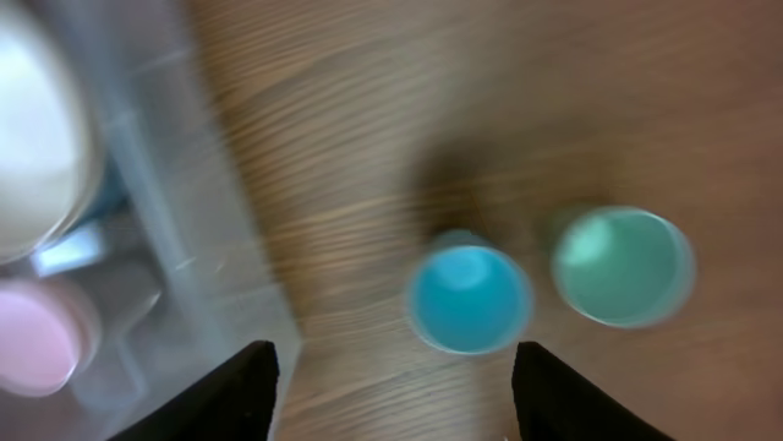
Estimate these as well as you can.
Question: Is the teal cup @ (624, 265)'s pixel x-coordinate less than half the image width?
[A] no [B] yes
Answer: A

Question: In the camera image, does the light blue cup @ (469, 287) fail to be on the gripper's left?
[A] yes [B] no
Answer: A

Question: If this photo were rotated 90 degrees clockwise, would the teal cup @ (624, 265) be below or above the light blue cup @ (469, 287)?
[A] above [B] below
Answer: B

